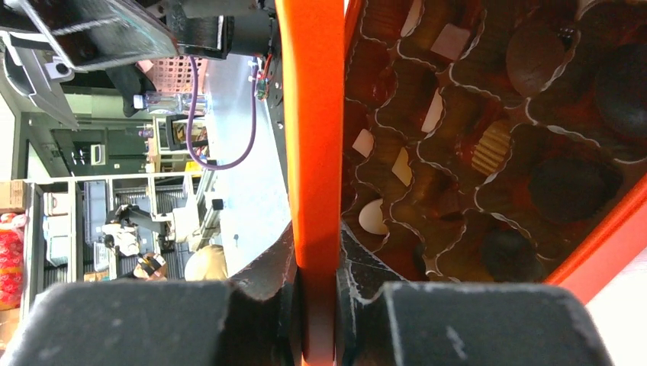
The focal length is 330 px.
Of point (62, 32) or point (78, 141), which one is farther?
point (78, 141)

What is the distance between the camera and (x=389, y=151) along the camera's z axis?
0.23 m

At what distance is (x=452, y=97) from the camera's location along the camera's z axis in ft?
0.55

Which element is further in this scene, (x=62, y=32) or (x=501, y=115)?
(x=62, y=32)

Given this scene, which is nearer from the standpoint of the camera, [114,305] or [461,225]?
[114,305]

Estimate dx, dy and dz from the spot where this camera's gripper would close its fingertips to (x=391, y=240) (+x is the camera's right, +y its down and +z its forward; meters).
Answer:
(0.048, 0.021, 0.070)

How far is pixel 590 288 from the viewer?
0.14 meters

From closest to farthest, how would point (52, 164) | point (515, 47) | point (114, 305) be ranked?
1. point (114, 305)
2. point (515, 47)
3. point (52, 164)

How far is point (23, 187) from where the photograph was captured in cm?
307.8

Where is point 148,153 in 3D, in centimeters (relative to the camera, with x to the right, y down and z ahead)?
(-238.3, -42.0, 450.8)

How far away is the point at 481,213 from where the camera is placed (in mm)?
158

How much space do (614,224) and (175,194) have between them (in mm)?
4205

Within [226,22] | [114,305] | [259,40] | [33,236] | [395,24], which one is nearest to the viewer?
[114,305]

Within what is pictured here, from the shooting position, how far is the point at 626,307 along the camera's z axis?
0.469 ft

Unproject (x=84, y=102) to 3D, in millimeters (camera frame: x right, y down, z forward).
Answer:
(-3110, -1070, 4278)

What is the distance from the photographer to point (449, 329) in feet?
0.10

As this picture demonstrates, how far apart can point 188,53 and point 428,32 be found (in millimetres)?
307

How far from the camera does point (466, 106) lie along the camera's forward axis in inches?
6.83

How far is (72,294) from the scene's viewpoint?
3.3cm

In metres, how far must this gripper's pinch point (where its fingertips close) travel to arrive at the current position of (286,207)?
0.32

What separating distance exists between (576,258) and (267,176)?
0.45 meters

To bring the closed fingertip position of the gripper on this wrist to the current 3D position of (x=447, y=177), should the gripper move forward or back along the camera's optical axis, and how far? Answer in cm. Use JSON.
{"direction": "forward", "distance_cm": 4.9}

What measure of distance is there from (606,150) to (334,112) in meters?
0.10

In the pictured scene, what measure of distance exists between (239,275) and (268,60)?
0.42 m

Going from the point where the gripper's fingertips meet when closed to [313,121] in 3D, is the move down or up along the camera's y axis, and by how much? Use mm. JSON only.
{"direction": "up", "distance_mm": 30}

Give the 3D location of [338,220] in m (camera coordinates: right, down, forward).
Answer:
(0.004, 0.009, 0.080)

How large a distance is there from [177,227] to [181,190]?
10.432 ft
